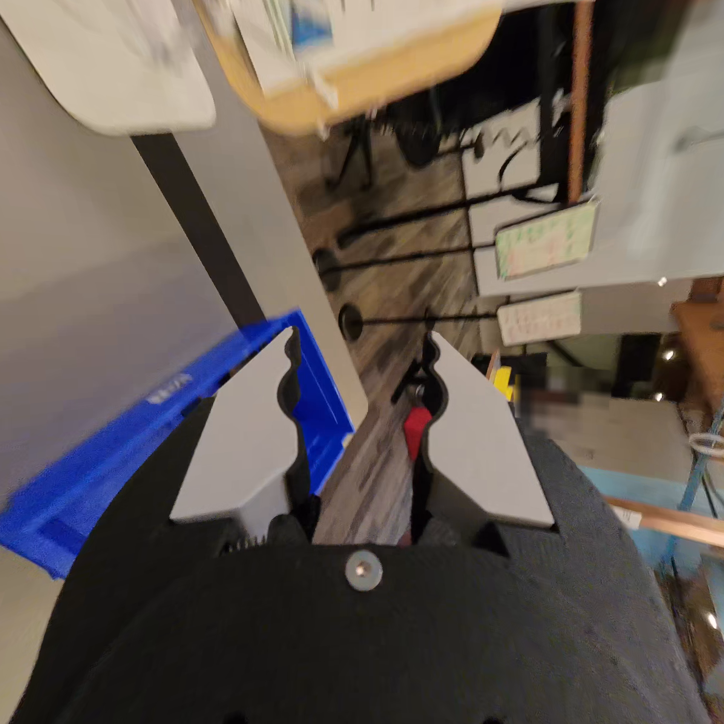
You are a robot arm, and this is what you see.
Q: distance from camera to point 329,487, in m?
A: About 1.851 m.
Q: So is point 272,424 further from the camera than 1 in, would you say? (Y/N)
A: Y.
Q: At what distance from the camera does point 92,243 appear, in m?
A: About 0.282 m.
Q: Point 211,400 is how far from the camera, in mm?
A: About 90 mm.
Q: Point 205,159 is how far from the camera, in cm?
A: About 36.6 cm.
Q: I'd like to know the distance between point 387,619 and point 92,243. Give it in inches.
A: About 14.9 in.
